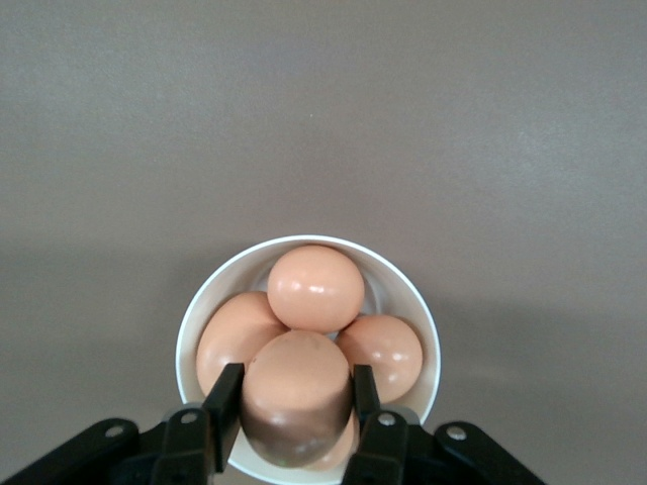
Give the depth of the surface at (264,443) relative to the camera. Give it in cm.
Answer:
~13.9 cm
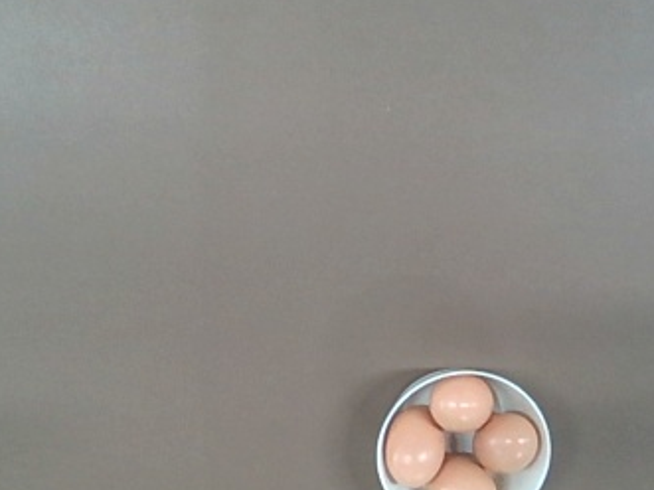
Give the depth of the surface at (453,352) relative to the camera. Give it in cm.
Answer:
~54.8 cm
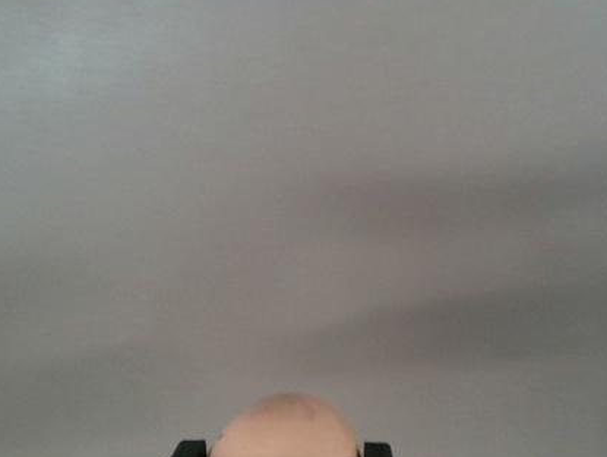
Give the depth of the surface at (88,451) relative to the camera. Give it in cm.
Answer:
~34.1 cm
